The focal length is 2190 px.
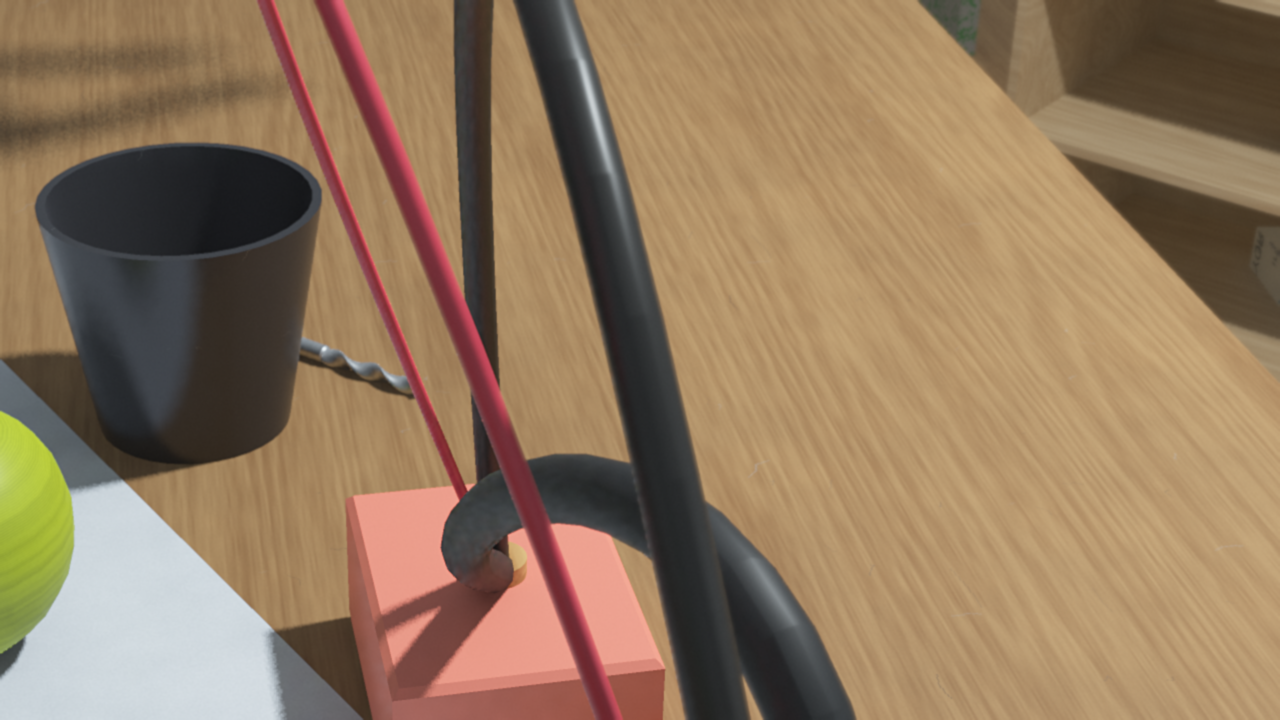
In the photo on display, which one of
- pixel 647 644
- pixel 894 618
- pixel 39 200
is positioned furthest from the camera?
pixel 39 200

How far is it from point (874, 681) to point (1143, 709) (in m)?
0.07

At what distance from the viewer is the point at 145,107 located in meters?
0.94

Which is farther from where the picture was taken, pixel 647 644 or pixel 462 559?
pixel 647 644

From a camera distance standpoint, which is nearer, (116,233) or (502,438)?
(502,438)

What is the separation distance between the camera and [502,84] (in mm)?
975

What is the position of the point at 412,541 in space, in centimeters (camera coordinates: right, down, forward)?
(-6.0, 4.8, 57.9)

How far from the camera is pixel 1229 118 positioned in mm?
1826

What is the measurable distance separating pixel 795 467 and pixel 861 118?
296 mm

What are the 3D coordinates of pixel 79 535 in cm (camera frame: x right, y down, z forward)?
(-16.6, 5.2, 64.9)

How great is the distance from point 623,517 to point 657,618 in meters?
0.33

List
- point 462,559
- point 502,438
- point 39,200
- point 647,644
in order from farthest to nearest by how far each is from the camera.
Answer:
point 39,200, point 647,644, point 462,559, point 502,438

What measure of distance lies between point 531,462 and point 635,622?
0.21 meters

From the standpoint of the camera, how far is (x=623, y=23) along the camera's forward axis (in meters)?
1.05

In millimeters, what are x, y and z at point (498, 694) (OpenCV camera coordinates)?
(-34, 81, 529)

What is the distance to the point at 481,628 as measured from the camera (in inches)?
21.51

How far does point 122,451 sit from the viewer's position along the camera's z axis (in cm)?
69.2

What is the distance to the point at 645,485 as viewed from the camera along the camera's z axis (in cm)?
24.4

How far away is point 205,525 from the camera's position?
65.7 cm

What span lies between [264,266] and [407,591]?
139 mm

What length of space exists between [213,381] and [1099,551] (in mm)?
274

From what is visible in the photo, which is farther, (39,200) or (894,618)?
(39,200)

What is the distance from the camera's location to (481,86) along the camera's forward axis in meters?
0.42
